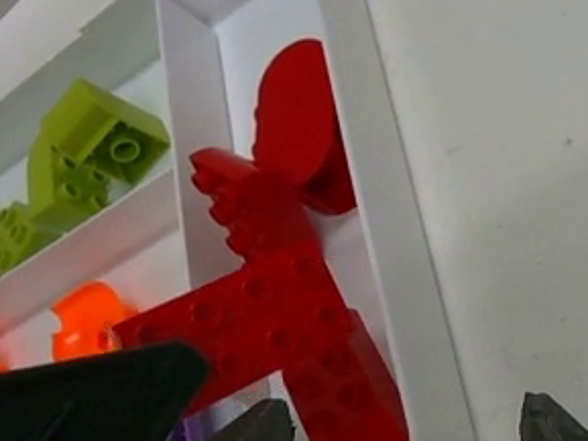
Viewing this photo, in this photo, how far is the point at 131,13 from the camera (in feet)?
1.353

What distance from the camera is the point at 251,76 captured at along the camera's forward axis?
1.287 feet

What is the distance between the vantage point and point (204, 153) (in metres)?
0.305

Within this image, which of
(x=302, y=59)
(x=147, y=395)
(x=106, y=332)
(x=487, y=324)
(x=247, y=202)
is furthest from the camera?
(x=106, y=332)

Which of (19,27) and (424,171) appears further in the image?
(19,27)

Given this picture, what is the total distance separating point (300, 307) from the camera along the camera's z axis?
0.787 feet

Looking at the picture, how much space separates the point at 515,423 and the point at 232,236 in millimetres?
126

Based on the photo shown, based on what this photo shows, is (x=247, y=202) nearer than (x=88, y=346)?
Yes

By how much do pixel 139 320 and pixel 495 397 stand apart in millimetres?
119

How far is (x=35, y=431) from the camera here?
7.70 inches

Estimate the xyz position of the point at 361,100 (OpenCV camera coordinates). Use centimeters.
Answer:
(2.6, -4.4, 30.6)

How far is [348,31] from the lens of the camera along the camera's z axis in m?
0.327

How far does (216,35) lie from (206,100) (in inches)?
1.94

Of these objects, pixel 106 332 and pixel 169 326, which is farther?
pixel 106 332

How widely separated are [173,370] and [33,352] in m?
0.243

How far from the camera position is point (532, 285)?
0.268 m

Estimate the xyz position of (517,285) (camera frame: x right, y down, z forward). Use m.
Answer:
(0.077, 0.022, 0.271)

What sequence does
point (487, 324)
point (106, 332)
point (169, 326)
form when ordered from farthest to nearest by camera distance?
point (106, 332) > point (487, 324) > point (169, 326)

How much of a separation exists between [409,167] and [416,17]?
69 millimetres

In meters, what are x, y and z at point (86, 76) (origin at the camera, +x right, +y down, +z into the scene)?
(-0.104, -0.072, 0.445)

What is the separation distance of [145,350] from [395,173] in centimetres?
12.8

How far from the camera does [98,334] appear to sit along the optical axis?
0.374m

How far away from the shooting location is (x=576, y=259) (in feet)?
0.854
